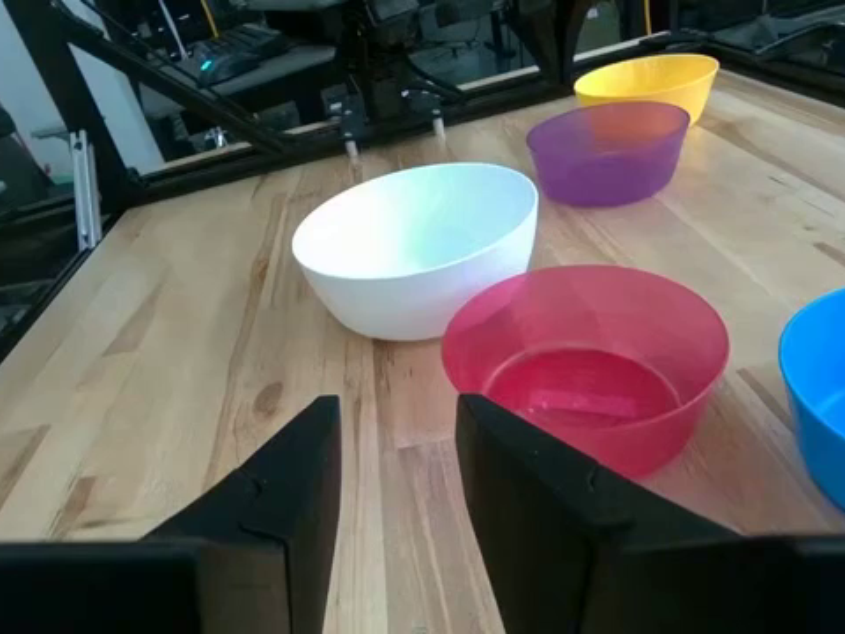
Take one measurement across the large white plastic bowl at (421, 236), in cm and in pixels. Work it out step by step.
Real span ≈ 15.1 cm
Edges: (329, 308), (513, 170)
Span in the image = √((513 - 329)² + (308 - 170)²) = 230 px
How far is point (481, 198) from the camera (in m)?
0.40
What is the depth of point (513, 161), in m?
0.55
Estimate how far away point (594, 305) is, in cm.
29.4
